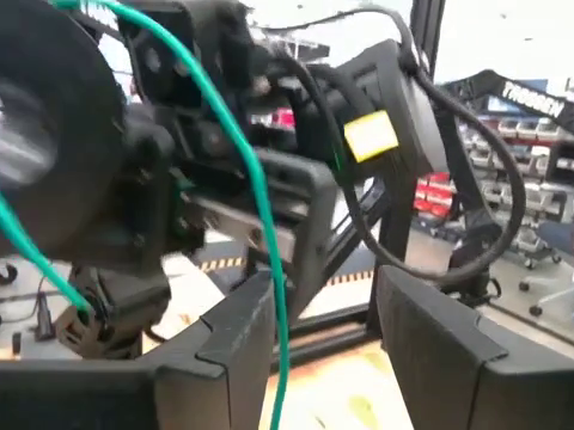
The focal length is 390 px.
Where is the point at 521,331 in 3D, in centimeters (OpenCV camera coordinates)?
(128.8, 63.9, 209.0)

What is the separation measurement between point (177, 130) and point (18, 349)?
1.460 feet

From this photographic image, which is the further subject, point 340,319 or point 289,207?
point 340,319

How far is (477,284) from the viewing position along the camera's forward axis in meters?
0.687

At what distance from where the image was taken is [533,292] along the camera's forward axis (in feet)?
8.481

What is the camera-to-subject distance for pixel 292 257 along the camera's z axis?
0.440 feet

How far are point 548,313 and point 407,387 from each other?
9.075 ft

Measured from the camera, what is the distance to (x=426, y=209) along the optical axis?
3.801 meters

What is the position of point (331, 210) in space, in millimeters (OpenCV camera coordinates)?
(15, -1, 132)

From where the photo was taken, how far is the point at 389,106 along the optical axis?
0.638ft

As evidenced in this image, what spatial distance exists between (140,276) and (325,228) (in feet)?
0.254

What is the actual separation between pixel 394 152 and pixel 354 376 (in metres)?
0.368

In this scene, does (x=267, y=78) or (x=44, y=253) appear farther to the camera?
(x=267, y=78)

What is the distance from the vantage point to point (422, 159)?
0.198 m

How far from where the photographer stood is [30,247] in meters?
0.121

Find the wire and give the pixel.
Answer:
(284,338)

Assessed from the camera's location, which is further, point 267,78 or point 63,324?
point 63,324

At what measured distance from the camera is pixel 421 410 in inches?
3.04
